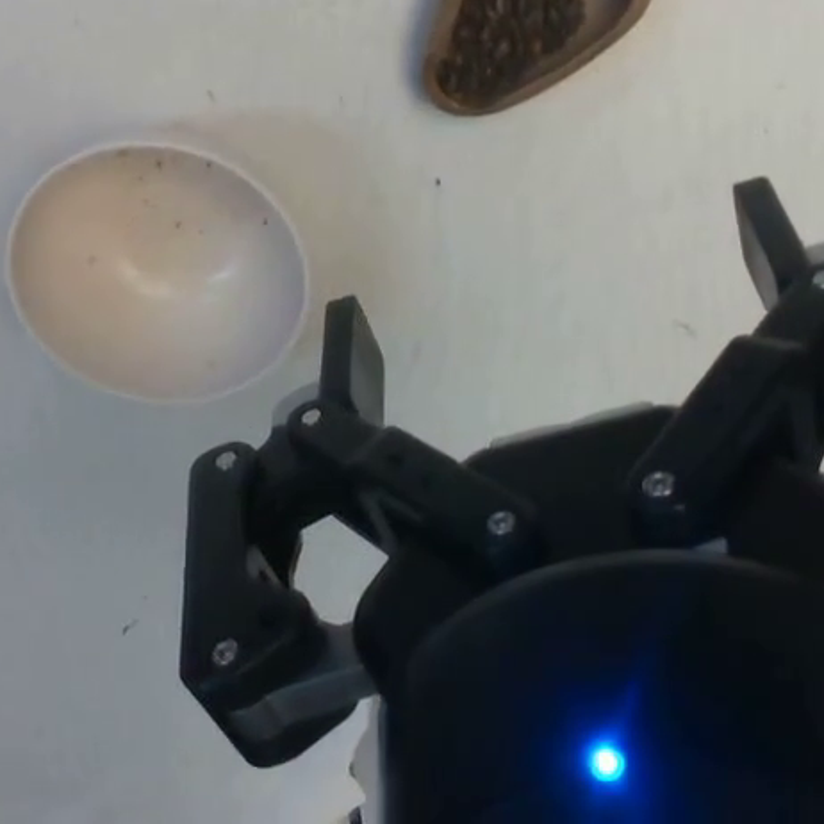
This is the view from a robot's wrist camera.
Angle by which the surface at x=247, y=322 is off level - 62°
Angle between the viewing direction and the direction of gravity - 36°
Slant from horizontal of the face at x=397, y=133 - 0°
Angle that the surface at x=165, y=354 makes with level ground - 64°
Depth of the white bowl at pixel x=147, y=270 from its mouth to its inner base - 0.051 metres
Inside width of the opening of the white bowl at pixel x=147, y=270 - 0.111 metres
